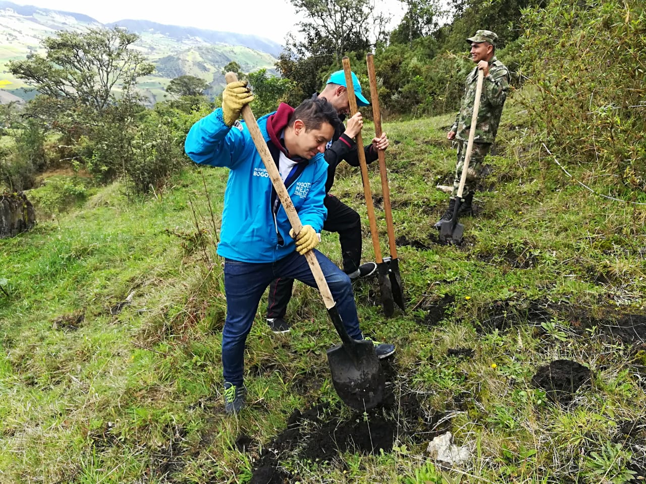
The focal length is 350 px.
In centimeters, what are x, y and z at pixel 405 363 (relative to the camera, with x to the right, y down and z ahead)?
(54, 80, 231)

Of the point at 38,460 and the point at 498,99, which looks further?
the point at 498,99

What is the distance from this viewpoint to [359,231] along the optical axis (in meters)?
3.24

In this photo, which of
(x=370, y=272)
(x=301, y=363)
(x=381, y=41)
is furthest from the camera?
(x=381, y=41)

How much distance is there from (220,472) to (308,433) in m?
0.52

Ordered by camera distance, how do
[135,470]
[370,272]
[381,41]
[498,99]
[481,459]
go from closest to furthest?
[481,459], [135,470], [370,272], [498,99], [381,41]

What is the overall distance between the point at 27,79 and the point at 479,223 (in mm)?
35114

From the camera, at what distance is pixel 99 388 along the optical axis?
2.71 meters

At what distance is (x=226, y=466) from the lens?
76.9 inches

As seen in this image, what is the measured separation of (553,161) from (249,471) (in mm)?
4799

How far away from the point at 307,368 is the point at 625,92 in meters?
3.86

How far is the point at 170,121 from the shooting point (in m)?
13.0

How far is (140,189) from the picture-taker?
919 centimetres

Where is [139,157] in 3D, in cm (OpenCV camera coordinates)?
(-482, -224, 924)

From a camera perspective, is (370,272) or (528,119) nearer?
(370,272)

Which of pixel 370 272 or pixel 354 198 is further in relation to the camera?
pixel 354 198

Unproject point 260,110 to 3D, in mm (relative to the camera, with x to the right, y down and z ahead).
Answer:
(-2670, -5586, 14938)

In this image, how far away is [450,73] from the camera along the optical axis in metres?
11.9

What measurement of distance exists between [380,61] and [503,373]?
15.8 m

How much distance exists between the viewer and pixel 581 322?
7.43ft

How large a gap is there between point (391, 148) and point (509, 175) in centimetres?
263

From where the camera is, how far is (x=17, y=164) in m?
16.7

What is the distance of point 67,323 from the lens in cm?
411
